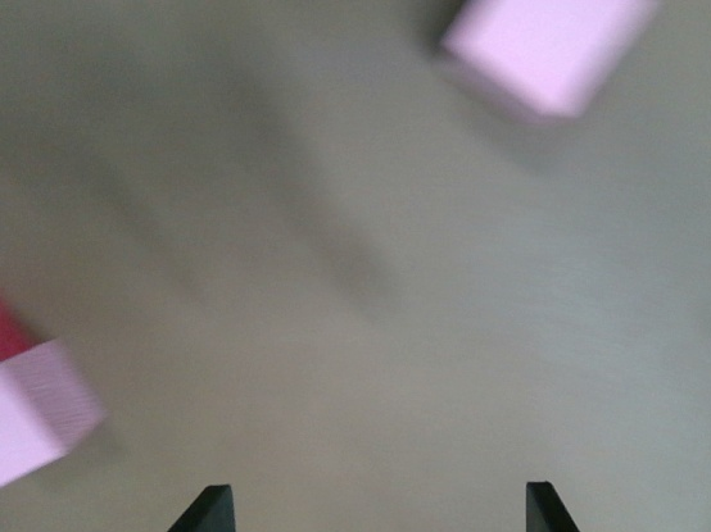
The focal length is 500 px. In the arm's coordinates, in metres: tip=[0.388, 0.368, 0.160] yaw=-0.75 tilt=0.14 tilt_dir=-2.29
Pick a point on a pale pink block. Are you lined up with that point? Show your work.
Pale pink block: at (49, 409)
Going straight down, the gripper lands at: (393, 336)
Error right in the image ~ -0.200 m
Error up in the image ~ -0.028 m
Image right, in the arm's axes = (cos(yaw), sin(yaw)) = (cos(-0.75), sin(-0.75)) = (0.732, -0.682)
Image up, in the arm's axes = (-sin(yaw), cos(yaw)) = (0.682, 0.732)
Move = error right * image right + error up * image up = -0.200 * (0.732, -0.682) + (-0.028) * (0.682, 0.732) = (-0.165, 0.116) m
New position = tip + move = (0.388, 0.368) + (-0.165, 0.116) = (0.223, 0.484) m
Length of the move = sqrt((-0.165)**2 + 0.116**2) = 0.202 m
Lined up (within 0.02 m)? 0.202 >= 0.02, so no
